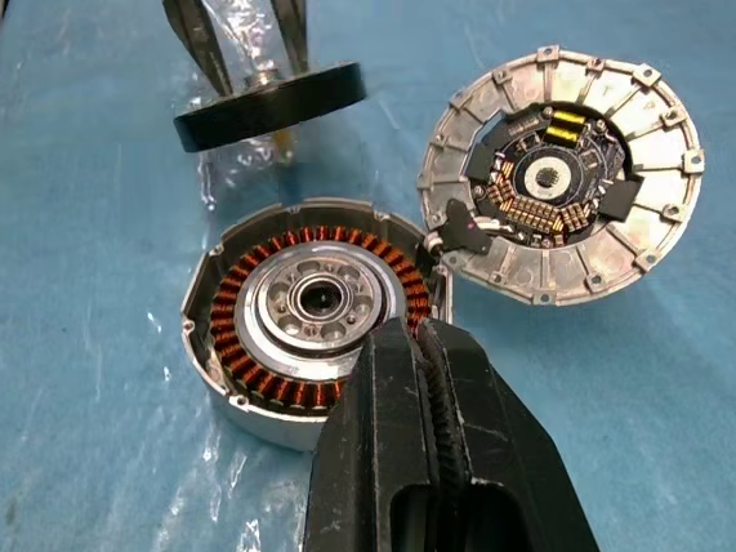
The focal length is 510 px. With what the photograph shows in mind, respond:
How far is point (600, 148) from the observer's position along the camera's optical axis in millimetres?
181

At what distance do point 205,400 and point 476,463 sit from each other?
0.146 meters

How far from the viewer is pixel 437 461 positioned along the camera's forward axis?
0.211ft

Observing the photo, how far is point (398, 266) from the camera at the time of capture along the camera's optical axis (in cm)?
19.2

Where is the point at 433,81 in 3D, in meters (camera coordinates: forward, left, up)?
(0.322, -0.041, 0.121)

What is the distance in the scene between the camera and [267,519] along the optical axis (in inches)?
6.33

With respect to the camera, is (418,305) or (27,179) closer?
(418,305)

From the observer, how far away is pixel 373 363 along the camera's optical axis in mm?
77

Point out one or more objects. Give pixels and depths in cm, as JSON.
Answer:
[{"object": "rotor", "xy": [272, 106], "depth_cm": 18.8}, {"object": "small dark link", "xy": [464, 228], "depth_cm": 18.5}, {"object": "housing", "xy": [311, 312], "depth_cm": 17.5}]

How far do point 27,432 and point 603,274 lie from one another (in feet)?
0.679

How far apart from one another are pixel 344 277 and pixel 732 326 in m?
0.162

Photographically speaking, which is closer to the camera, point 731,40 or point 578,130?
point 578,130

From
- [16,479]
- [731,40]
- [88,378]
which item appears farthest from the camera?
[731,40]

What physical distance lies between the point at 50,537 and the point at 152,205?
14.9 cm

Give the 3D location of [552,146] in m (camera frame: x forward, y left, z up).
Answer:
(0.188, -0.067, 0.047)

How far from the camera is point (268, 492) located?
0.545 ft

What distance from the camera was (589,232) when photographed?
0.178 meters

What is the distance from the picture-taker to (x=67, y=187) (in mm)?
255
